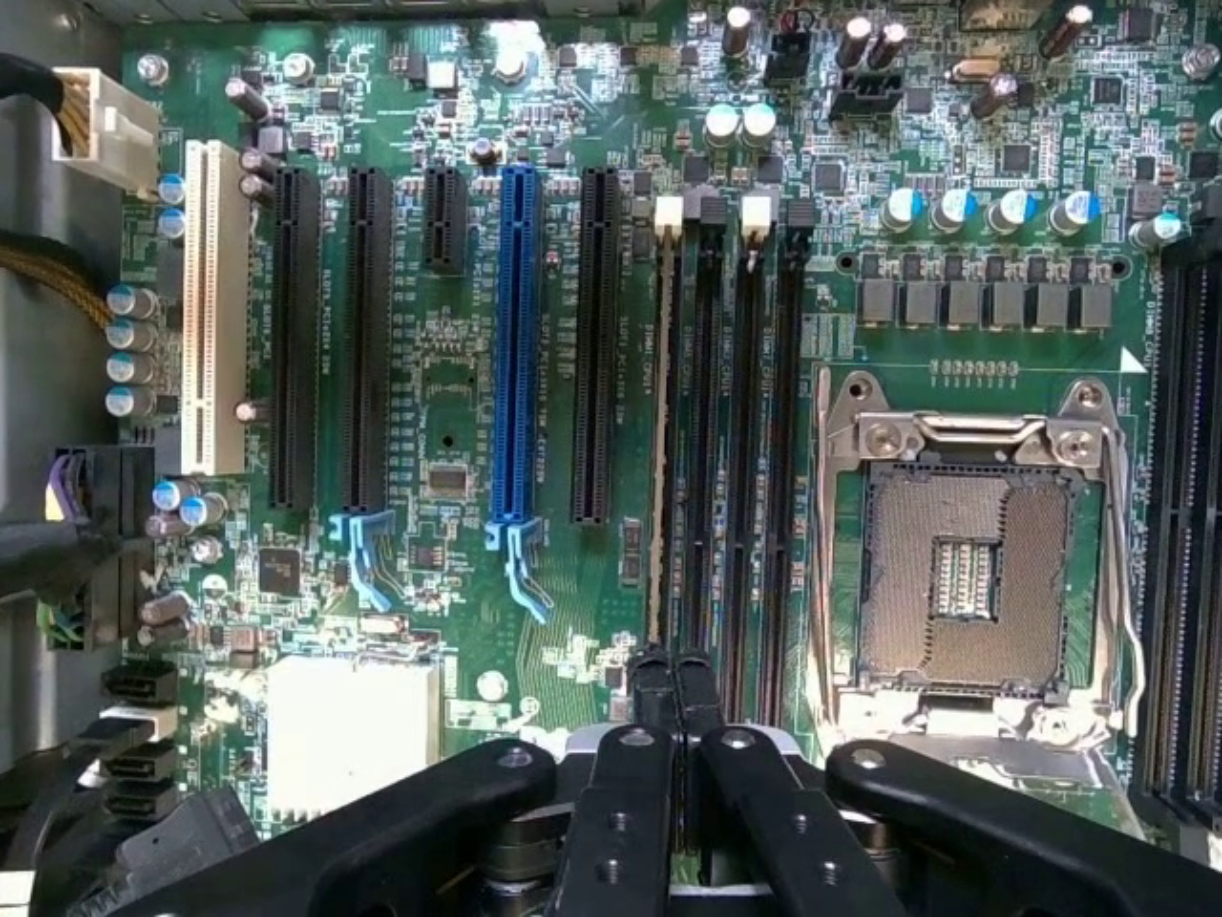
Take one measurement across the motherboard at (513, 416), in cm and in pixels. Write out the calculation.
Real size: about 27.0 cm
Endpoints: (121, 416), (1158, 416)
Size in pixels = 1158 - 121 = 1037 px
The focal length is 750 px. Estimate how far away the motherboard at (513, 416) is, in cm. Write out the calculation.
Depth = focal length * real size / size in pixels = 750 * 27.0 / 1037 = 19.5 cm
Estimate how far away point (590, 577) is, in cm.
20.0
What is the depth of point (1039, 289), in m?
0.180
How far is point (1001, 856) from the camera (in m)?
0.081
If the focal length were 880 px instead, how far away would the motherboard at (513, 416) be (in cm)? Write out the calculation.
Depth = focal length * real size / size in pixels = 880 * 27.0 / 1037 = 22.9 cm
